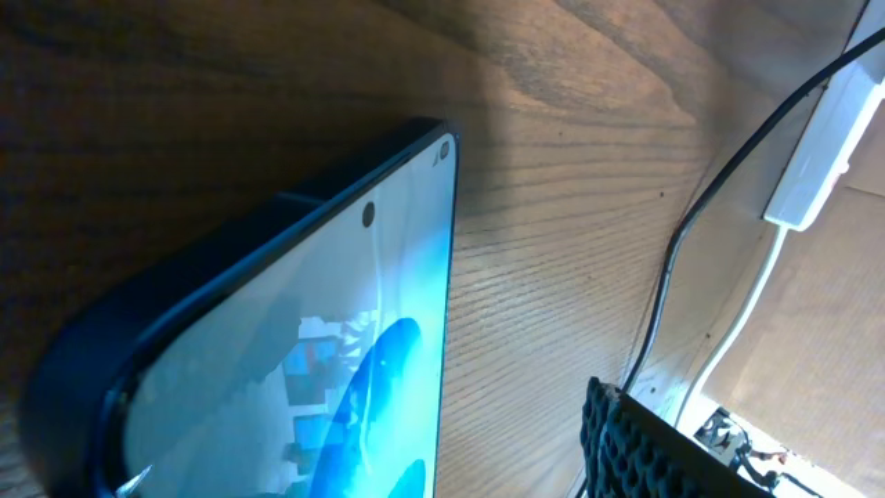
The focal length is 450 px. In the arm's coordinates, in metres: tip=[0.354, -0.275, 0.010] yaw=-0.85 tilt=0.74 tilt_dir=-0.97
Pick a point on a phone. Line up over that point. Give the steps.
Phone: pixel (241, 381)
Going straight down, the gripper lands at: (407, 376)
Offset right in the picture: about -0.034 m
Offset up in the picture: about 0.028 m
Picture right, in the arm's axes = (cos(yaw), sin(yaw)) = (cos(-0.85), sin(-0.85)) = (0.660, -0.751)
Picture up, in the arm's axes = (-sin(yaw), cos(yaw)) = (0.751, 0.660)
Move = offset right * picture right + offset up * picture up = -0.034 * (0.660, -0.751) + 0.028 * (0.751, 0.660) = (-0.001, 0.044) m
Target = tip + move = (0.354, -0.275) + (-0.001, 0.044) = (0.353, -0.231) m
Length of the move = sqrt((-0.001)^2 + 0.044^2) = 0.044 m
Lined up before moving (within 0.02 m)? 0.044 >= 0.02, so no
